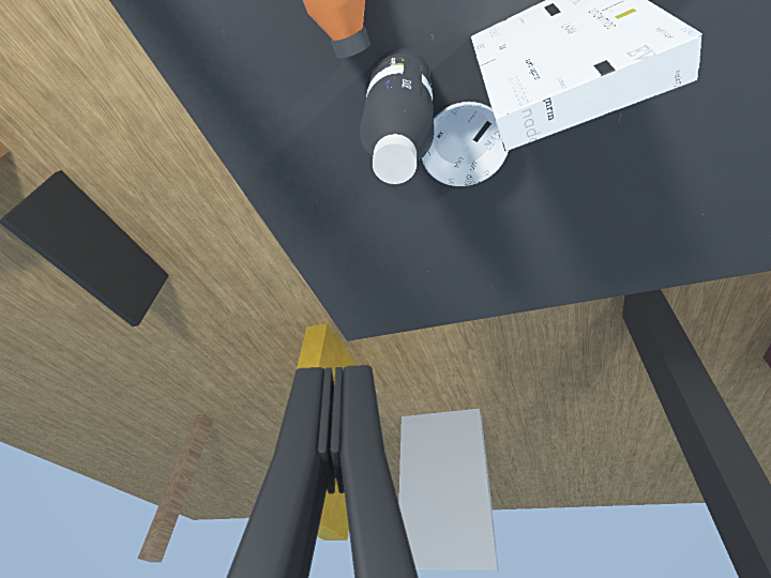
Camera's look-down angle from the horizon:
43 deg
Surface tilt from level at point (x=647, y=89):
0 deg
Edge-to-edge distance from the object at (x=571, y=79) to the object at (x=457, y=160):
0.025 m
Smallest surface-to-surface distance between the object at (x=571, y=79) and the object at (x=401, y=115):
0.042 m
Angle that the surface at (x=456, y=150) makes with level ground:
0 deg
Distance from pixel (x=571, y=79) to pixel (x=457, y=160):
0.200 m
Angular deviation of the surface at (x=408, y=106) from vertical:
27 deg
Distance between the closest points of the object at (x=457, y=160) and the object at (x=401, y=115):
0.011 m
